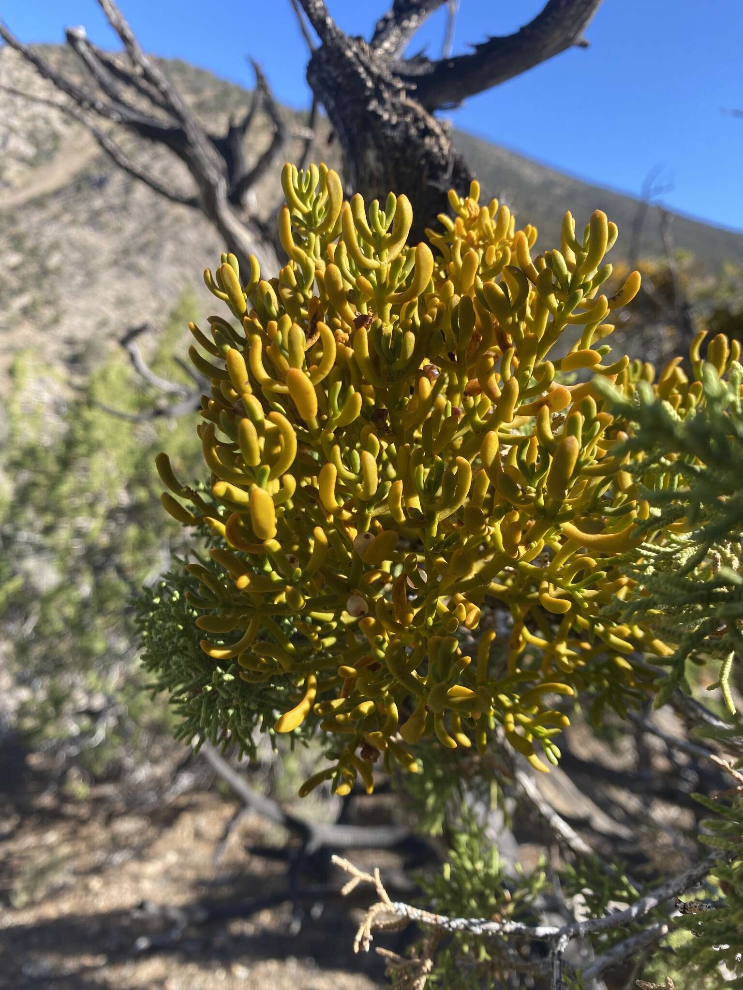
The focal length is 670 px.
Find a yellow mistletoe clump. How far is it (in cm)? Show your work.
Location: (416, 477)
Edge pixels: (391, 195), (446, 745)
Apparent size = √((446 − 391)² + (745 − 195)²) = 553 px
True size ≈ 18.0 cm
Depth = focal length × true size / apparent size = 670 × 18.0 / 553 = 21.8 cm
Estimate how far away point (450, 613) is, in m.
0.214
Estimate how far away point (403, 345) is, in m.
0.211
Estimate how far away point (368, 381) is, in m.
0.221
